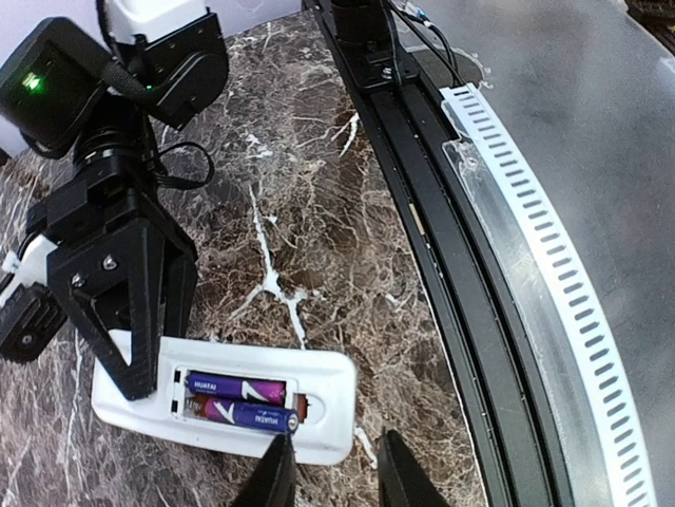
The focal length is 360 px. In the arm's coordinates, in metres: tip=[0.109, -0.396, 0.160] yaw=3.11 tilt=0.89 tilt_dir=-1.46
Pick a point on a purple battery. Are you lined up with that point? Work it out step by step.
Purple battery: at (230, 388)
Where the gripper would land if it went straight down: (356, 439)
Offset right in the image ≈ -0.051 m
Offset up in the image ≈ 0.020 m
Image right, in the arm's axes = (cos(yaw), sin(yaw)) = (cos(3.11), sin(3.11)) = (-1.000, 0.032)
Image up, in the arm's axes = (-sin(yaw), cos(yaw)) = (-0.032, -1.000)
Move = offset right × image right + offset up × image up = -0.051 × (-1.000, 0.032) + 0.020 × (-0.032, -1.000) = (0.050, -0.022) m
Target = tip + move = (0.109, -0.396) + (0.050, -0.022) = (0.159, -0.418) m
Length of the move = √(0.050² + (-0.022)²) = 0.055 m
Lined up (within 0.02 m)? 0.055 ≥ 0.02, so no
